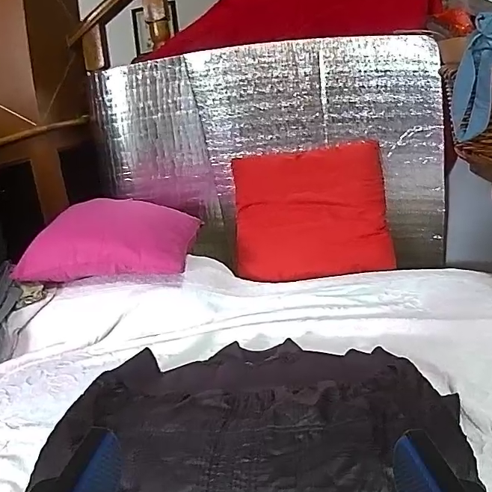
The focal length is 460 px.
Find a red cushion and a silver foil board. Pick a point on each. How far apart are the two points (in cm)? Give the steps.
Red cushion: pixel (312, 208), depth ~ 114.9 cm
Silver foil board: pixel (318, 103), depth ~ 116.0 cm
Offset in the image plane ~ 30.4 cm
Depth offset = 116.0 - 114.9 = 1.1 cm
Straight-line distance = sqrt(offset in the image plane**2 + depth offset**2) = sqrt(30.4**2 + 1.1**2) = 30.4 cm
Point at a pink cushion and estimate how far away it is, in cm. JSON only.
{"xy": [109, 250], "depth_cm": 92.2}
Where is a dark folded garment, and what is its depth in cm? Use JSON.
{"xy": [260, 447], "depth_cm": 48.2}
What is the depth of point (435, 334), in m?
0.75
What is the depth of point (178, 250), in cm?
97.0
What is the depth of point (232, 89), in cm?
117.3
